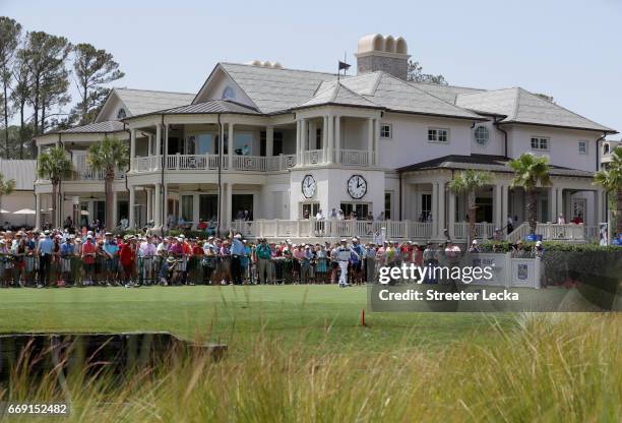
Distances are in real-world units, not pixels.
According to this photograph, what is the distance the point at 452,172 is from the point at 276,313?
32012 mm

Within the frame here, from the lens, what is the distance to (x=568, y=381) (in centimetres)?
800

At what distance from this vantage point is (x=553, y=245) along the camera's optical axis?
38.2 m

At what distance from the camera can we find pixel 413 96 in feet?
177

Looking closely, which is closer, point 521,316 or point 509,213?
point 521,316

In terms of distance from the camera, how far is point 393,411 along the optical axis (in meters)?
6.86

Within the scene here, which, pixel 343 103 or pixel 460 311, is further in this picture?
pixel 343 103

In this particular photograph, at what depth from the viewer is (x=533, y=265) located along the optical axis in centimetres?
2825

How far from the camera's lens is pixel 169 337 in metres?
12.6

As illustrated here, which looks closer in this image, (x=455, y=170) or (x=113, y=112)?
(x=455, y=170)

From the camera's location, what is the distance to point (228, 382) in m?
7.19

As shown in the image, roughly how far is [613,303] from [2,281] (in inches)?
701

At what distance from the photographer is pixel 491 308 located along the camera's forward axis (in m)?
17.4

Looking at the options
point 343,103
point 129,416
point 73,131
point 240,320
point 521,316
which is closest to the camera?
point 129,416

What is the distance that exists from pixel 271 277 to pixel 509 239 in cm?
1686

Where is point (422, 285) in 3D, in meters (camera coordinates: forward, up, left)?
(19.23, -1.27, -1.92)

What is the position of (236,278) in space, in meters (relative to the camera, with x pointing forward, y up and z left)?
(33.75, -2.02, 2.26)

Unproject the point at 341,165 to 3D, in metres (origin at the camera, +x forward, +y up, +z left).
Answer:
(48.22, 2.00, -1.34)

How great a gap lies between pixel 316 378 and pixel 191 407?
3.21 feet

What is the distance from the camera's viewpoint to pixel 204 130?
179 ft

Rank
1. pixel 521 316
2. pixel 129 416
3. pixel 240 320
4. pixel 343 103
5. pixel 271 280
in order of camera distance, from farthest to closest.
1. pixel 343 103
2. pixel 271 280
3. pixel 240 320
4. pixel 521 316
5. pixel 129 416

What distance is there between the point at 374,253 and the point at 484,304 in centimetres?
1903

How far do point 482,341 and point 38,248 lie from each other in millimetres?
22466
